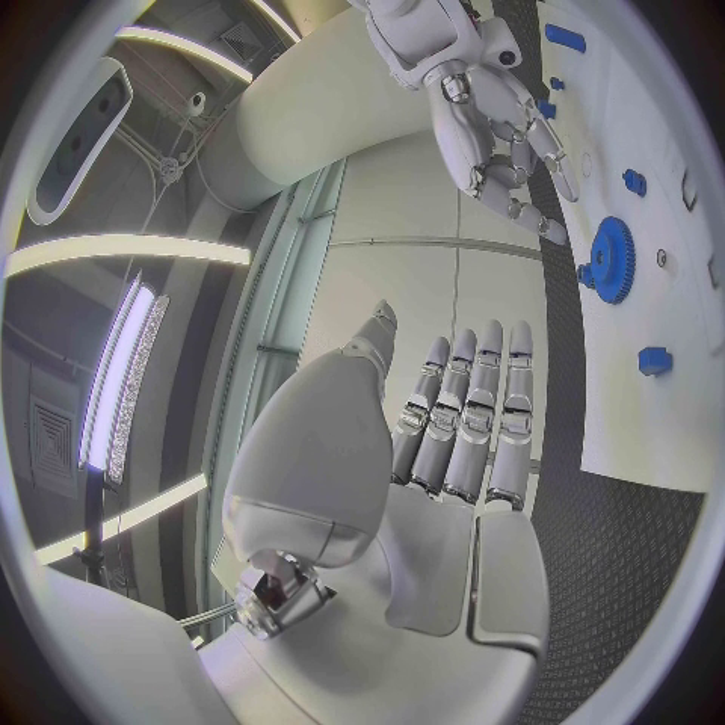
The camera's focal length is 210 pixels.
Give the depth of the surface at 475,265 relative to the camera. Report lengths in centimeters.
I'd estimate 83.5 cm.
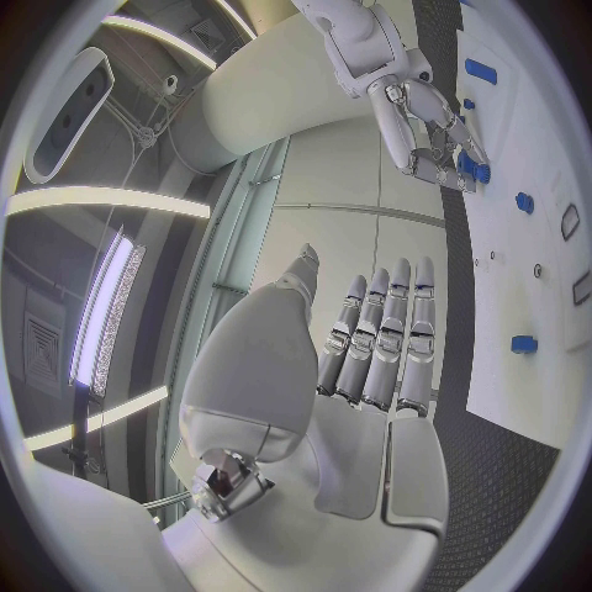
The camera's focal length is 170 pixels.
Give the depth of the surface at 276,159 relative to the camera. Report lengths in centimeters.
I'd estimate 197.5 cm.
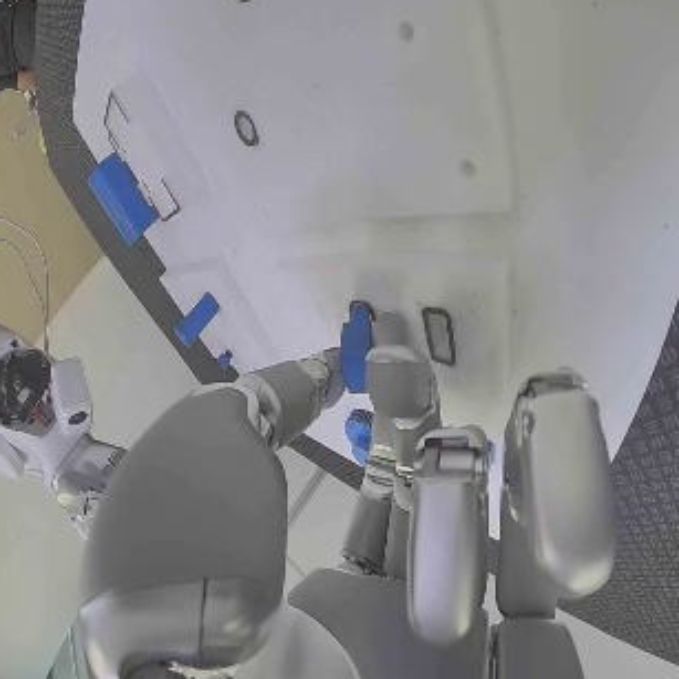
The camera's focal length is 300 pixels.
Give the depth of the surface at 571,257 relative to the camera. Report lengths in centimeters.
I'd estimate 6.9 cm.
